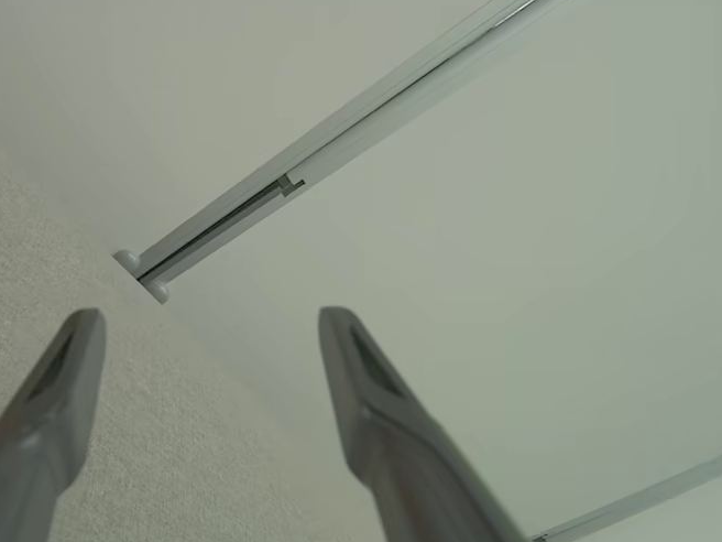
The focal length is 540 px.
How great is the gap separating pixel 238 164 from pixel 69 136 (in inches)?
9.02

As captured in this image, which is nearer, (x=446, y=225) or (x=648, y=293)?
(x=446, y=225)

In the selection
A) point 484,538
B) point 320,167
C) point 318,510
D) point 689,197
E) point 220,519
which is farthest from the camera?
point 689,197

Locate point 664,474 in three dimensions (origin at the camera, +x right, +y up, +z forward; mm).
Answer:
(627, -430, 1288)

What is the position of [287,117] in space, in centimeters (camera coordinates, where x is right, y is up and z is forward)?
(-9.6, 20.4, 72.1)

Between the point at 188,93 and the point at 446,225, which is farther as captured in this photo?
the point at 446,225

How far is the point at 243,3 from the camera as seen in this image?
0.636m

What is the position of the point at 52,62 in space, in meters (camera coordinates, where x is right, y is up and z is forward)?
(-0.372, 0.260, 0.600)

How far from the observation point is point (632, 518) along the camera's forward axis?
4.473 feet

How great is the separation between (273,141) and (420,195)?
23.1 centimetres

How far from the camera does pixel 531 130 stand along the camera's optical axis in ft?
2.689

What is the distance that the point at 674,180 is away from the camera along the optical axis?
0.915m

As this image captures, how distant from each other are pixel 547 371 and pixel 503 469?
0.252 meters

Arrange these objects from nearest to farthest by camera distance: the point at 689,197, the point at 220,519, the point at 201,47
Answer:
the point at 220,519 → the point at 201,47 → the point at 689,197

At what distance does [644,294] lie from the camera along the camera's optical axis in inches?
39.95

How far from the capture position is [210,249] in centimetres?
78.5

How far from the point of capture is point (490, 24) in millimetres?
736

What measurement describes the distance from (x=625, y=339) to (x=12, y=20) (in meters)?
1.070

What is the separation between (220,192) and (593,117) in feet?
1.707

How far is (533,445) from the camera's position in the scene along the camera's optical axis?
1.154m

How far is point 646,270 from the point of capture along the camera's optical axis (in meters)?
0.989

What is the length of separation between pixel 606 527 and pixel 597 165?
91.5 cm

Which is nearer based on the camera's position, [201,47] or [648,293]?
[201,47]
